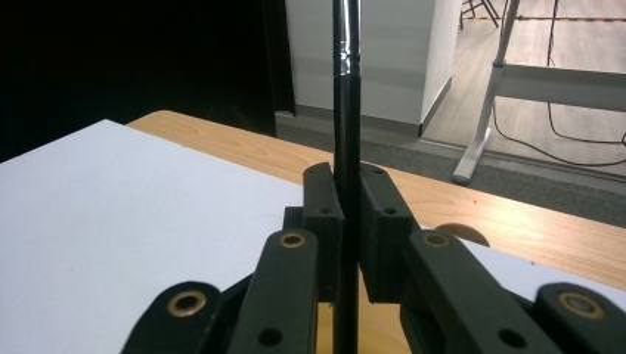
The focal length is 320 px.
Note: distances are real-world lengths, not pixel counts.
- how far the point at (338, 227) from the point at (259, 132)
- 143 cm
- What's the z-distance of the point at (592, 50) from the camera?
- 253 cm
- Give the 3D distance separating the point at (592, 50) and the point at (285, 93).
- 252 cm
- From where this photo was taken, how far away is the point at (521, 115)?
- 175 cm
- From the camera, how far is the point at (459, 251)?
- 7 cm
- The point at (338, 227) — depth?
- 8 cm
